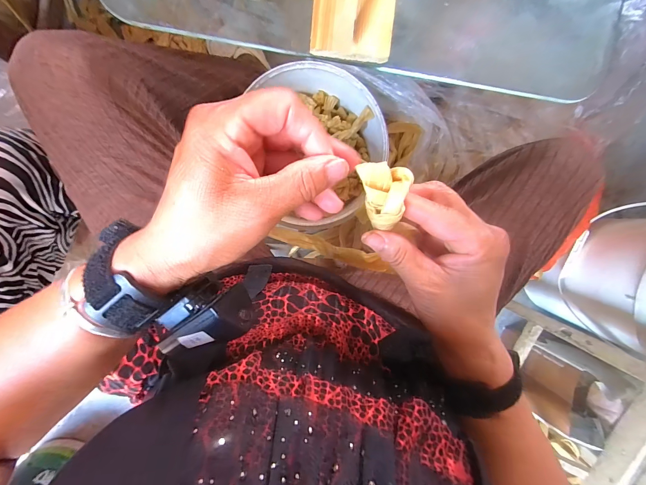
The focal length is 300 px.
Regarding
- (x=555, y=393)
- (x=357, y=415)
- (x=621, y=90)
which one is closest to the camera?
(x=357, y=415)

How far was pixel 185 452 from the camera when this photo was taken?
0.465 feet

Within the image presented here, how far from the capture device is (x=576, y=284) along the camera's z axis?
63.4 centimetres

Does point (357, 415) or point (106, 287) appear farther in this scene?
point (357, 415)

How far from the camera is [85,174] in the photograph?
0.307 meters

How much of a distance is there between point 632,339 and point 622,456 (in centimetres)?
20.3

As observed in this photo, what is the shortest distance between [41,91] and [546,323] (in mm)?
846

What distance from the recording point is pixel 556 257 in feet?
2.091

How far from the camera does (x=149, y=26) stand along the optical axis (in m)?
0.279

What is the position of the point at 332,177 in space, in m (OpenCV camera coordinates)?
(0.005, -0.037, 0.171)

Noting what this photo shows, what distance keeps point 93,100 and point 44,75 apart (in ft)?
0.130

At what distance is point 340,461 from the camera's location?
0.538 feet

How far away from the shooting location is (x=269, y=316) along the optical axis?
29.3cm

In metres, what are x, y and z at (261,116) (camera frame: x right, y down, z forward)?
(-0.031, -0.063, 0.151)

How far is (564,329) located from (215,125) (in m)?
0.695

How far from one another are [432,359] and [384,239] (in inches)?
4.77

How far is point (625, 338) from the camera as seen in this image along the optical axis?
21.06 inches

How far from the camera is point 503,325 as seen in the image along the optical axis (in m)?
0.850

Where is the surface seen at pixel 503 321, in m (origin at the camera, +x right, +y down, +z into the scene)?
(0.506, 0.223, 0.848)

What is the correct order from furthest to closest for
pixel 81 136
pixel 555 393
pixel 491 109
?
1. pixel 555 393
2. pixel 491 109
3. pixel 81 136

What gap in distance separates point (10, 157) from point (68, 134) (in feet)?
0.308

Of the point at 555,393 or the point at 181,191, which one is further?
the point at 555,393

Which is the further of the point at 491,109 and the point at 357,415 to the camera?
the point at 491,109
